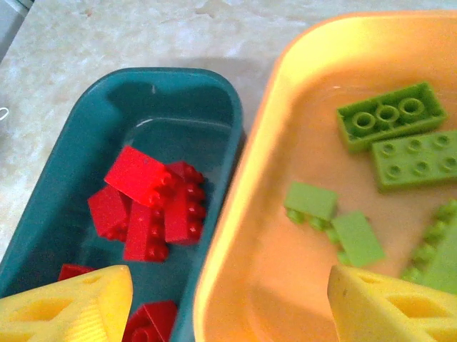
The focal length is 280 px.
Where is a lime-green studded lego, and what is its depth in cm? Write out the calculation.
Position in the image: (311, 203)
Edge pixels: (285, 199), (333, 212)
Apparent size = √((333 − 285)² + (212 − 199)²) = 50 px
Actual size ≈ 3.2 cm
Distance from the camera = focal length × actual size / apparent size = 280 × 3.2 / 50 = 17.9 cm
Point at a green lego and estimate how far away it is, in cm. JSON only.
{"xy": [410, 110], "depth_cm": 19.9}
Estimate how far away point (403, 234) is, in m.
0.189
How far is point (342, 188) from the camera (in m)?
0.212
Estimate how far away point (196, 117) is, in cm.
27.0
